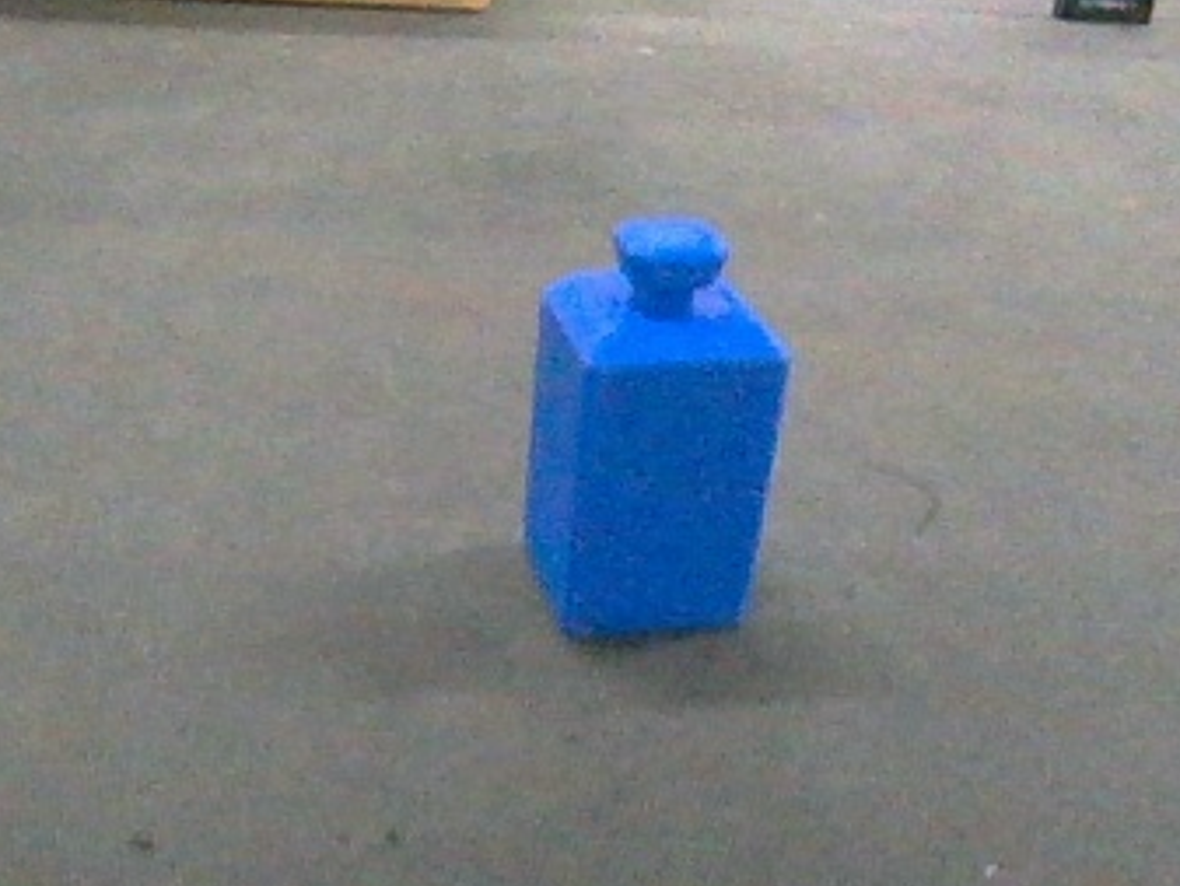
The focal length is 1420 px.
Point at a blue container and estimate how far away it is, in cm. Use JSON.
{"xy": [660, 379], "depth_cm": 30.1}
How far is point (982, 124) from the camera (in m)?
0.841
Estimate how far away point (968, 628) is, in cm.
34.3
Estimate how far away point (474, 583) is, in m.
0.353
